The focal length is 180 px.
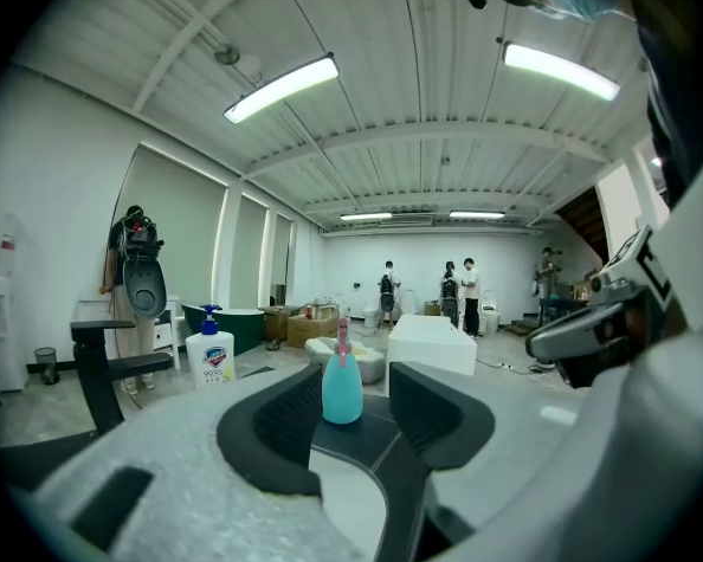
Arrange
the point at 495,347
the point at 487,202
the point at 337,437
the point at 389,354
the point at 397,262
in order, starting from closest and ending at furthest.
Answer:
the point at 337,437, the point at 389,354, the point at 495,347, the point at 487,202, the point at 397,262

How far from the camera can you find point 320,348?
6.024ft

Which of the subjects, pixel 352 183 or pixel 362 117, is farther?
pixel 352 183

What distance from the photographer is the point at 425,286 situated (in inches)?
175.41

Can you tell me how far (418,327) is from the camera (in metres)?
1.91

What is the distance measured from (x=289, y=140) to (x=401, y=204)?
2375 mm

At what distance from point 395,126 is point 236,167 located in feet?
7.87

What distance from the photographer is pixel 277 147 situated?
83.62 inches

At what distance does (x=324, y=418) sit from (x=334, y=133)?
269.7 centimetres

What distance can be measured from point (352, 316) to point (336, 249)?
200.8 cm

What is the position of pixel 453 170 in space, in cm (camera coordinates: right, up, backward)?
(168.0, 181.0, -241.2)

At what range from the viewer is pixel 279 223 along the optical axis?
12.654 feet

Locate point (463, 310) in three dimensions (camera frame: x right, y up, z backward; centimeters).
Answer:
(236.6, -64.0, -340.5)

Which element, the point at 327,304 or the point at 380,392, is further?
the point at 327,304

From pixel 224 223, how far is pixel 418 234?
4.38 m

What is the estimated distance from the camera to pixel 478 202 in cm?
315.2

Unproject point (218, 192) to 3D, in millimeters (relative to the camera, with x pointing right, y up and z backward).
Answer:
(-2146, 1412, -2316)

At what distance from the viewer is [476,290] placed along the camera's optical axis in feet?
10.75

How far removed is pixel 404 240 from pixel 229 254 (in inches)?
159.40

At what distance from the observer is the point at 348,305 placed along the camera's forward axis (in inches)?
198.49

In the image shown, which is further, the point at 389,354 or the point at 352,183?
the point at 352,183

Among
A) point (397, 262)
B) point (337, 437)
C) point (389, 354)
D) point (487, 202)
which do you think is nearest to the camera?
point (337, 437)

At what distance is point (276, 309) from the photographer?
9.748ft
